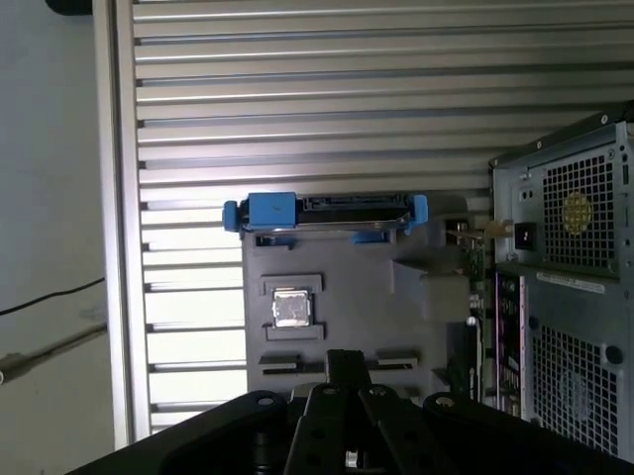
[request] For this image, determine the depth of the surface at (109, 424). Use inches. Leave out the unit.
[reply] 47.0
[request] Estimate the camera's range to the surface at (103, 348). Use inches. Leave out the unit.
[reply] 46.9
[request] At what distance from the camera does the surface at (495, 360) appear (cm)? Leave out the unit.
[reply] 38.2
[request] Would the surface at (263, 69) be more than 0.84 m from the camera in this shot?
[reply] nope
